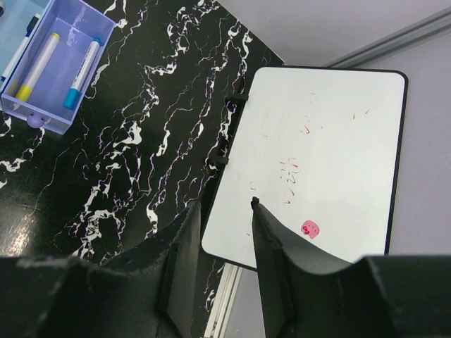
### In a straight line, how far is the whiteboard at (313, 151) from the fingertips?
38.9 centimeters

